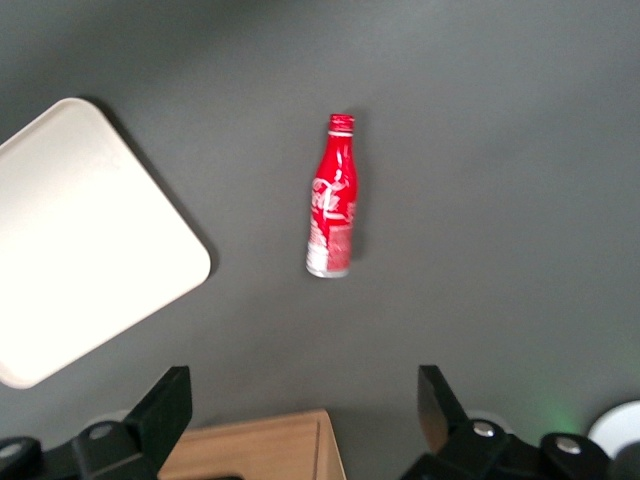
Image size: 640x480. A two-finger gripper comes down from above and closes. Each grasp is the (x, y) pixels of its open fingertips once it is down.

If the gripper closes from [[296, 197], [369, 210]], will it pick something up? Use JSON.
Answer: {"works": true}

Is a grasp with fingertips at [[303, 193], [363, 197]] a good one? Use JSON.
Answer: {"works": true}

